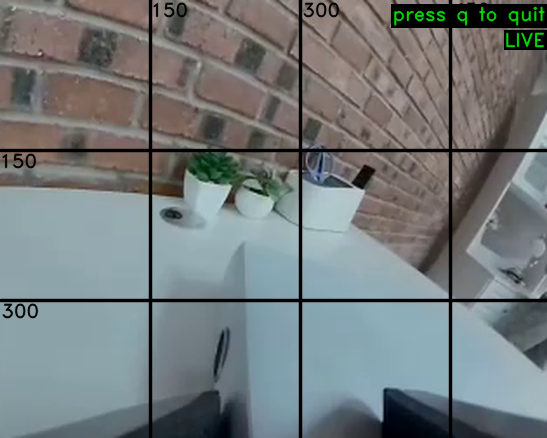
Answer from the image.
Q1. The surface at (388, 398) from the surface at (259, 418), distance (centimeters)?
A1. 4.8

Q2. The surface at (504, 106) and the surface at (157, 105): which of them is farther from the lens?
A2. surface at (504, 106)

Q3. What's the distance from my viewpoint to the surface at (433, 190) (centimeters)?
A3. 113.6

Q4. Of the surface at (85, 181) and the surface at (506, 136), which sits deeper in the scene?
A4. surface at (506, 136)

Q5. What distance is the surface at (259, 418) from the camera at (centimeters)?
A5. 7.6

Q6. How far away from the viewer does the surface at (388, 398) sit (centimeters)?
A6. 7.5

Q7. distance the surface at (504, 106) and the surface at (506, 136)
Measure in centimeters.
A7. 52.0

